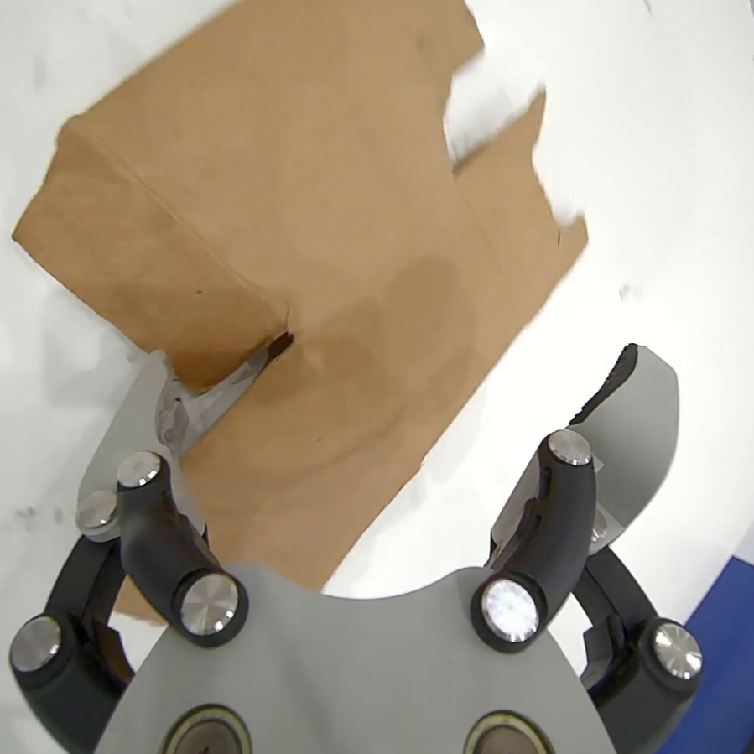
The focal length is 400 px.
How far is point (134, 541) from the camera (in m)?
0.069
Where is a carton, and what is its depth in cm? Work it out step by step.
Location: (333, 234)
Edge pixels: (178, 42), (451, 420)
Size in the image = sqrt((451 - 178)**2 + (420 - 42)**2) = 466 px
Physical size ~ 15.8 cm
Depth = focal length * physical size / size in the image = 400 * 15.8 / 466 = 13.6 cm
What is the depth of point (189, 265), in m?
0.115
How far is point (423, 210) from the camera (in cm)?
15.1
